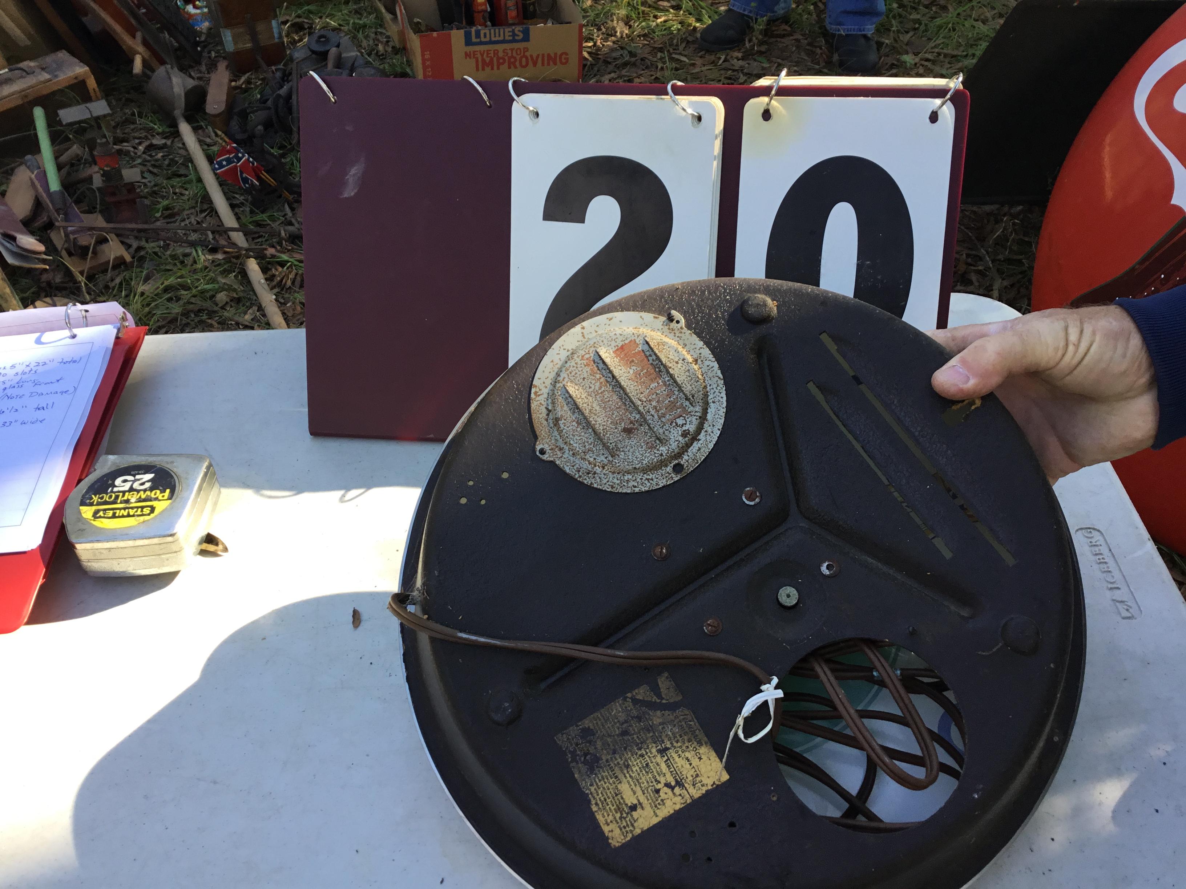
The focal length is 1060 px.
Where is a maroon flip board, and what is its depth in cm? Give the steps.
Pixel: (447, 238)
Edge pixels: (305, 295), (964, 91)
Size in pixels = √((964 - 305)² + (295 - 91)²) = 690 px
True size ≈ 48.0 cm
Depth = focal length · true size / size in pixels = 1060 · 48.0 / 690 = 73.7 cm
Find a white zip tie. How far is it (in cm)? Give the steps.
Pixel: (749, 709)
Edge pixels: (717, 778), (777, 677)
Size in pixels = √((777 - 717)² + (778 - 677)²) = 117 px
True size ≈ 5.6 cm
Depth = focal length · true size / size in pixels = 1060 · 5.6 / 117 = 50.7 cm
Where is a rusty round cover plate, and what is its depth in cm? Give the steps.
Pixel: (626, 402)
Edge pixels: (531, 421), (723, 381)
Size in pixels = √((723 - 531)² + (421 - 381)²) = 196 px
True size ≈ 10.5 cm
Depth = focal length · true size / size in pixels = 1060 · 10.5 / 196 = 56.8 cm
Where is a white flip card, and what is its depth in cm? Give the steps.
Pixel: (607, 203)
Edge pixels: (508, 357), (693, 96)
Size in pixels = √((693 - 508)² + (357 - 96)²) = 320 px
True size ≈ 21.9 cm
Depth = focal length · true size / size in pixels = 1060 · 21.9 / 320 = 72.5 cm
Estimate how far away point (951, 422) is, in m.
0.553
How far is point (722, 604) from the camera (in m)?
0.541
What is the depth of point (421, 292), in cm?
73.8
